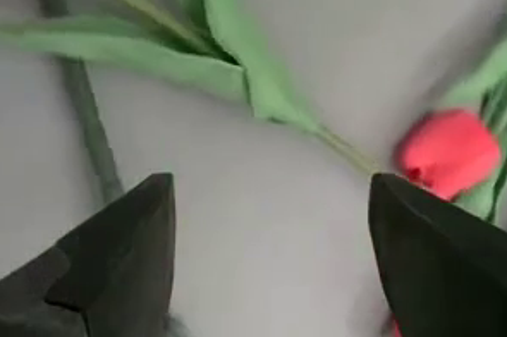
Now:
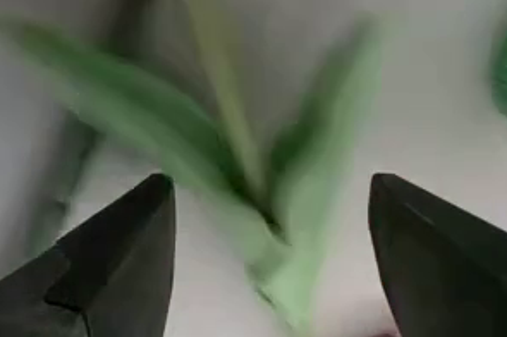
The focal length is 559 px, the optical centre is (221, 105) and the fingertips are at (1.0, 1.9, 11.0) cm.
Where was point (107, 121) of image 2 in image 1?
[77, 54]
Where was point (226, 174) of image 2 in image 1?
[175, 48]
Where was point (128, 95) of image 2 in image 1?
[78, 30]
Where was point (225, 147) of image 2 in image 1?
[164, 32]
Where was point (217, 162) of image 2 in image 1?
[163, 44]
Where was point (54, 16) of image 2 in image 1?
[7, 10]
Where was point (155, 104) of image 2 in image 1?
[102, 25]
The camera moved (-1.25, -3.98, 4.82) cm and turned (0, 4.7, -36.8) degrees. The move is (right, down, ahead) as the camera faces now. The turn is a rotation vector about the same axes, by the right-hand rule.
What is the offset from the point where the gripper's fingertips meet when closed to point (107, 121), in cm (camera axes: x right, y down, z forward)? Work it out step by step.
Same point in image 1: (77, 54)
Lens distortion: small
Without the rotation = (77, 54) rotated by (0, -4.7, 36.8) degrees = (91, -39)
Parallax in y = -39 - 121 = -160 px
Pixels from centre = -39 - 105 = -144 px
Depth = (focal length * move down - pixels from centre * move ahead) / parallax = (559 * (-3.98) - (-144) * 4.82) / (-160) = (-2224.82 - (-694.08)) / (-160) = -1530.74 / (-160) = 9.6 cm
Right of the camera = (x - centre x) * depth / focal length = (107 - 221) * 9.6 / 559 = -2.0 cm
Down from the camera = (y - centre y) * depth / focal length = (121 - 105) * 9.6 / 559 = 0.3 cm
From the fingertips = (right, down, depth) - fingertips = (-2.0, 0.3, 9.6) - (1.0, 1.9, 11.0) = (-3.0, -1.6, -1.4) cm
Is that point where the fingertips would close? no
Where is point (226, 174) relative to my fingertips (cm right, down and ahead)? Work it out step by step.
Same point in image 1: (175, 48)
Lens distortion: small
Without the rotation = (175, 48) rotated by (0, -4.7, 36.8) degrees = (175, 17)
Parallax in y = 17 - 174 = -157 px
Pixels from centre = 17 - 105 = -88 px
Depth = (focal length * move down - pixels from centre * move ahead) / parallax = (559 * (-3.98) - (-88) * 4.82) / (-157) = (-2224.82 - (-424.16)) / (-157) = -1800.66 / (-157) = 11.5 cm
Right of the camera = (x - centre x) * depth / focal length = (226 - 221) * 11.5 / 559 = 0.1 cm
Down from the camera = (y - centre y) * depth / focal length = (174 - 105) * 11.5 / 559 = 1.4 cm
From the fingertips = (right, down, depth) - fingertips = (0.1, 1.4, 11.5) - (1.0, 1.9, 11.0) = (-0.9, -0.5, 0.5) cm
Is that point where the fingertips would close? maybe
